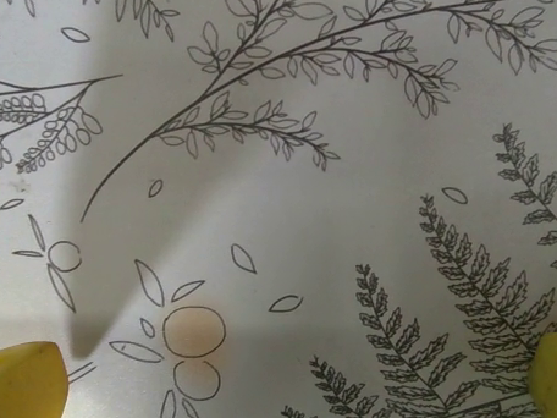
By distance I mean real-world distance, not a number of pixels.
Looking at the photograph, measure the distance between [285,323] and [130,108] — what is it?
0.172 ft

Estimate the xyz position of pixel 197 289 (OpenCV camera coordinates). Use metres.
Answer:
(-0.016, 0.016, 0.097)

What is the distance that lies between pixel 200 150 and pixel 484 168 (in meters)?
0.055

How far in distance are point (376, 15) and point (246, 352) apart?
71 millimetres

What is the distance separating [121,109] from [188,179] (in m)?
0.019

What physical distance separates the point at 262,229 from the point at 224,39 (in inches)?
1.47

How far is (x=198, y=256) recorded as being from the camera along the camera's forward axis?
9.6 cm

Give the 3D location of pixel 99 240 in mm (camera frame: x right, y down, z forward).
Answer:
(-36, 6, 97)

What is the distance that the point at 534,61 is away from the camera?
8.6 centimetres

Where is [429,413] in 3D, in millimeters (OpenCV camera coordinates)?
(30, 41, 96)

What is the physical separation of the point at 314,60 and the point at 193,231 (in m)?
0.041

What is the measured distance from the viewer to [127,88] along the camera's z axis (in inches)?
3.66

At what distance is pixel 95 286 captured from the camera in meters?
0.098

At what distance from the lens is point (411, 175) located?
3.56 inches

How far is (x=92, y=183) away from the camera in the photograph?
0.096 metres

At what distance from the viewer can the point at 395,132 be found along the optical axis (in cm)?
9.0

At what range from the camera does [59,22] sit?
9.3 centimetres

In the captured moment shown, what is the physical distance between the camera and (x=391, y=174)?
9.1cm
